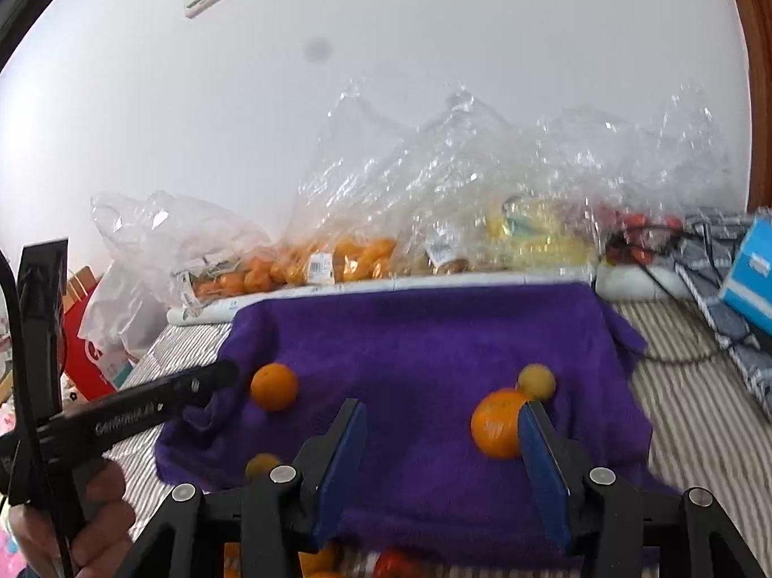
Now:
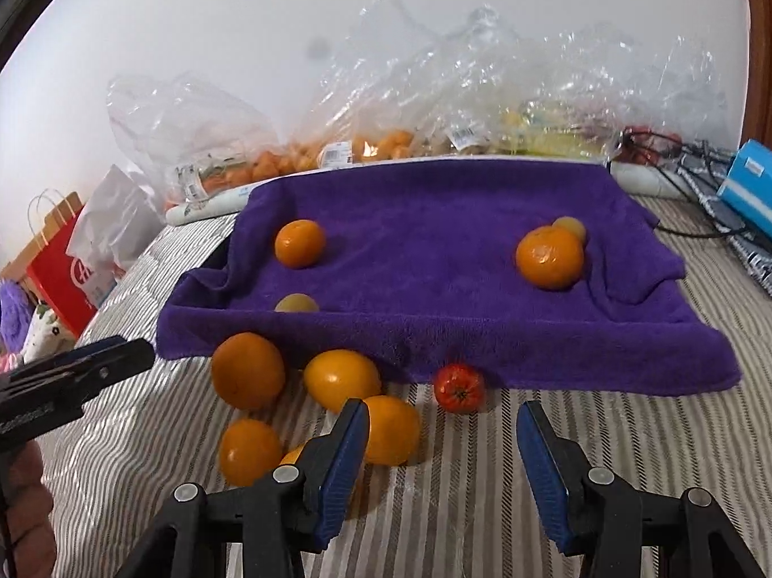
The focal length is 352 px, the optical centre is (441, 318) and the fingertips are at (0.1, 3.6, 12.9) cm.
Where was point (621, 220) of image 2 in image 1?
[595, 369]
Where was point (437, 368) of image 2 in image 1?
[385, 544]
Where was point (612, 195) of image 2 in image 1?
[590, 330]
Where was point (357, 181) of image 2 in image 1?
[332, 311]
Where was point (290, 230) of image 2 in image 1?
[262, 376]
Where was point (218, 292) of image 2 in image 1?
[202, 431]
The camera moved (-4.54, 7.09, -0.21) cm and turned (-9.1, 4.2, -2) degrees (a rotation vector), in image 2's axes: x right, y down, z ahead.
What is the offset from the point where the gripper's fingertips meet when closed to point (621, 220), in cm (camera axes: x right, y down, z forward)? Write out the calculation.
In image 1: (595, 369)
Lens distortion: too large to triangulate
Depth ≈ 21.8 cm
Right of the camera ≈ 12.7 cm
Down from the camera ≈ -6.9 cm
Offset = (right, down, depth) − fingertips = (12.7, -6.9, 21.8) − (0.1, 3.6, 12.9) = (12.6, -10.5, 8.9) cm
Would closing now pinch that exact spot? no
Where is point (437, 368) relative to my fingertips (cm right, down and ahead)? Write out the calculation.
In image 1: (385, 544)
Lens distortion: too large to triangulate
Depth ≈ 17.2 cm
Right of the camera = (x − centre x) × depth ÷ focal length = (437 − 441) × 17.2 ÷ 352 = -0.2 cm
Down from the camera = (y − centre y) × depth ÷ focal length = (368 − 318) × 17.2 ÷ 352 = 2.4 cm
Offset = (right, down, depth) − fingertips = (-0.2, 2.4, 17.2) − (0.1, 3.6, 12.9) = (-0.3, -1.2, 4.3) cm
Would closing now pinch that exact spot? no
